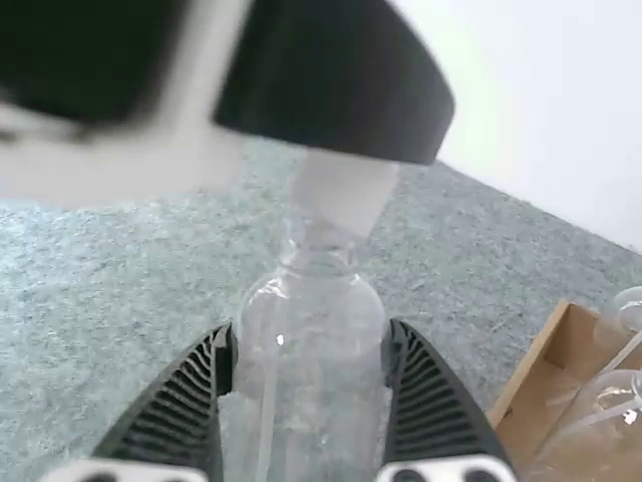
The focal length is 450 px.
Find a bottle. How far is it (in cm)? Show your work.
Location: (311, 326)
Endpoints: (238, 342), (380, 357)
Apparent span = √((380 − 238)² + (357 − 342)²) = 143 px
Physical span ≈ 3.8 cm
Depth = focal length × physical span ÷ apparent span = 450 × 3.8 ÷ 143 = 12.0 cm
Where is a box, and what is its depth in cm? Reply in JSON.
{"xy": [520, 419], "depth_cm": 25.1}
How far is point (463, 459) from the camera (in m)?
0.077
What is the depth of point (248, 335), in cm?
12.1
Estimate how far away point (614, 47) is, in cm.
32.2
